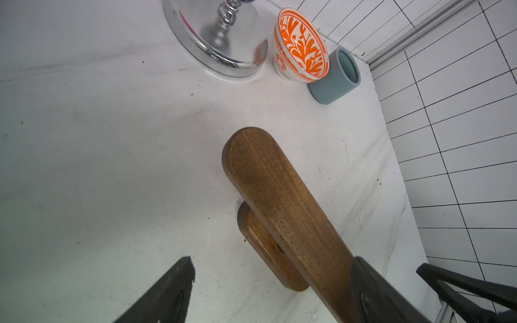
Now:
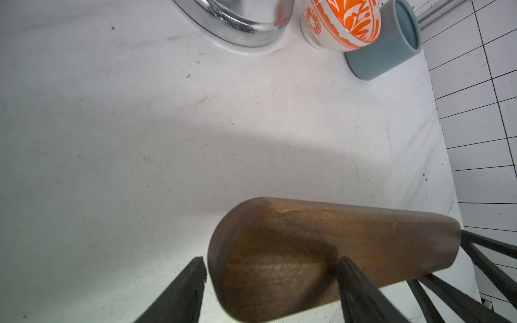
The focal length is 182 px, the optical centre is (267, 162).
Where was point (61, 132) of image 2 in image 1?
[108, 125]
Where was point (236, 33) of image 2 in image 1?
[226, 67]
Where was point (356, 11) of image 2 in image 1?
[313, 56]
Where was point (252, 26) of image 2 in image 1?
[237, 63]
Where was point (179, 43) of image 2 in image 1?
[186, 72]
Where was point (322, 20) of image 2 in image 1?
[286, 61]
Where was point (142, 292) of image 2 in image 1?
[155, 240]
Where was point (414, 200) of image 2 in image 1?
[369, 199]
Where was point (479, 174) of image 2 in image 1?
[425, 182]
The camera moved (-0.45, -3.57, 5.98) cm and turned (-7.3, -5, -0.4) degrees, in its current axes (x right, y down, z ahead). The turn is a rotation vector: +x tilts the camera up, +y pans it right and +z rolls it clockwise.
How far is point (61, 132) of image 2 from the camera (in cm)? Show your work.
Same point in image 1: (108, 125)
Lens distortion: small
With the camera's turn undone = (108, 125) rotated by (7.3, 5, 0.4) degrees = (130, 103)
Parallax in x = 130 - 61 = 69 px
Pixels from centre = 130 - 267 = -137 px
Depth = (focal length × move right - pixels from centre × move ahead) / parallax = (182 × (-0.45) - (-137) × 5.98) / 69 = (-81.9 - (-819.26)) / 69 = 737.36 / 69 = 10.7 cm
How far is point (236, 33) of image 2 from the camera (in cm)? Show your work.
Same point in image 1: (226, 67)
Lens distortion: small, but non-square pixels can throw off triangulation
Estimated depth ≈ 16.8 cm
